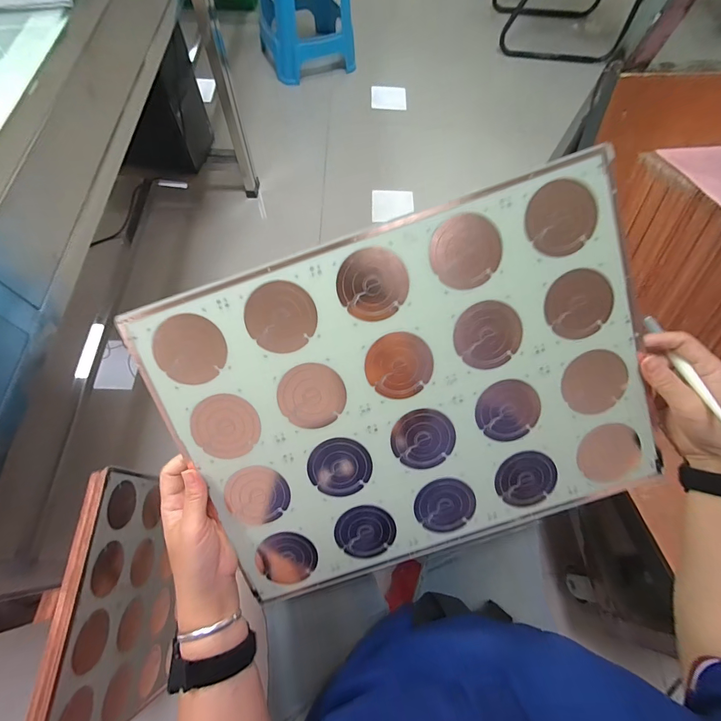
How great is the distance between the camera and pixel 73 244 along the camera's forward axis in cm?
44.1

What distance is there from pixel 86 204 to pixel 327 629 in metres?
0.614

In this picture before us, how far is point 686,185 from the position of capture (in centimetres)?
56.6

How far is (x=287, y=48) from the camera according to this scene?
141.5 cm

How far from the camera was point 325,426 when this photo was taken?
1.168 ft

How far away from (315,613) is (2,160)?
58.7cm

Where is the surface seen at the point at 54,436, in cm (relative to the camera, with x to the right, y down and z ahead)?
(-67.3, 16.7, 79.1)

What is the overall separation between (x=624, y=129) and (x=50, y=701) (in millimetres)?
1072

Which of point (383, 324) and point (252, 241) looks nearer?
point (383, 324)

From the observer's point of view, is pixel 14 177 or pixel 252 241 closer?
pixel 14 177

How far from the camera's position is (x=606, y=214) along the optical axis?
1.066 feet

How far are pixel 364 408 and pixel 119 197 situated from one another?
3.537 feet

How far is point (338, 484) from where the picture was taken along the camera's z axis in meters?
0.370

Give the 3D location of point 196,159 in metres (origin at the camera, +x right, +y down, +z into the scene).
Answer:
(-0.493, -0.601, 1.086)

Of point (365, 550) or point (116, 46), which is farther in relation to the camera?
point (116, 46)

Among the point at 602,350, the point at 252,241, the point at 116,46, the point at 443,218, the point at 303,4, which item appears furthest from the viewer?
the point at 303,4

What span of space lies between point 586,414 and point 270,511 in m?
0.331

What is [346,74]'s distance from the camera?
1559 mm

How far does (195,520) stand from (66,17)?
1.861 ft

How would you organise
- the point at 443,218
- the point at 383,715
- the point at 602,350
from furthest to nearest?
the point at 602,350 → the point at 443,218 → the point at 383,715

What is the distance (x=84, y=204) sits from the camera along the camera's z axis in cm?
45.7

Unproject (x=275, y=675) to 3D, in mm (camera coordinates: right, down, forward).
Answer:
(-109, 406, 470)

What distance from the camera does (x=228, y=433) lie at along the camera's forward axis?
34.9 cm
